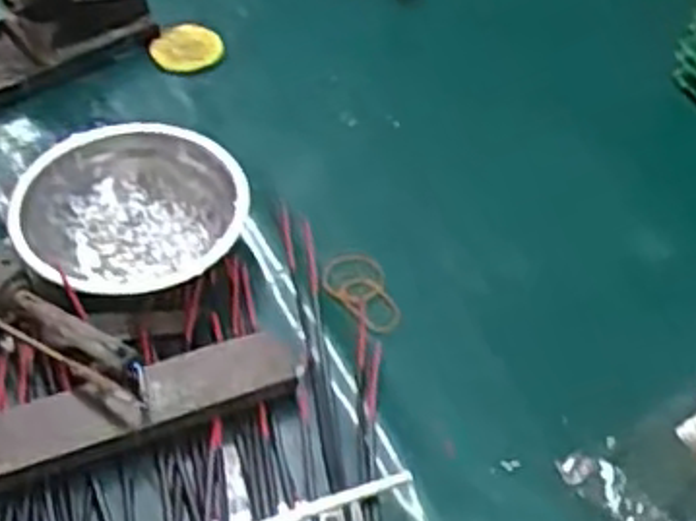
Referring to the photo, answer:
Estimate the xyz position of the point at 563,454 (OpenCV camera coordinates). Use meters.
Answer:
(0.105, 0.095, 0.538)

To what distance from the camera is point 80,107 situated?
68.9cm

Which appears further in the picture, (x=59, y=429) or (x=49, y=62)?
(x=49, y=62)

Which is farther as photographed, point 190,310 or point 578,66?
point 578,66

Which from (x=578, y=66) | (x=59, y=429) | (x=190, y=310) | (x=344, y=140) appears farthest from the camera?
(x=578, y=66)

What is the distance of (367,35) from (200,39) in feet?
0.376

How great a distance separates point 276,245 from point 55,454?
7.19 inches

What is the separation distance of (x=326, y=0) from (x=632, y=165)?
241 millimetres

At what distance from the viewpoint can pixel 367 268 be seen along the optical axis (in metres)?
0.607

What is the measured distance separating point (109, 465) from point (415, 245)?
0.802 feet

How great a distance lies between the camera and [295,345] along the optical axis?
22.04 inches

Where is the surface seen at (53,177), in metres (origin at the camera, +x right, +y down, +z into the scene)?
(-0.166, -0.047, 0.609)

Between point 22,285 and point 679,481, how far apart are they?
1.114 feet

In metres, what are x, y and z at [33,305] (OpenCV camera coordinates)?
(-0.159, 0.022, 0.544)

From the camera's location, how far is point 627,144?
70.7 cm

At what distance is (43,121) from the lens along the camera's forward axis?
2.232 ft

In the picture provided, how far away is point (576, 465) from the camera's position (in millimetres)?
530

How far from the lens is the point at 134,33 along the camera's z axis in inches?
28.48

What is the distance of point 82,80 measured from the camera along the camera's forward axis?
2.323ft

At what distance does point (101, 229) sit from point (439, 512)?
0.830ft

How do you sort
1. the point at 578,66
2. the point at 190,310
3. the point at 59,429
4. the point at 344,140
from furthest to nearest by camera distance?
the point at 578,66, the point at 344,140, the point at 190,310, the point at 59,429

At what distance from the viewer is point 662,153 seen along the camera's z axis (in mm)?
693

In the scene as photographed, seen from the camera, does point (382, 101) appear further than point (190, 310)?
Yes
